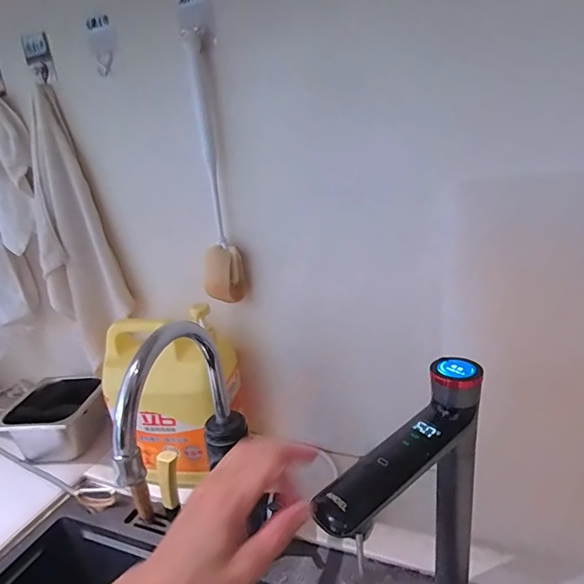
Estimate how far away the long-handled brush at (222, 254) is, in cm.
60.3
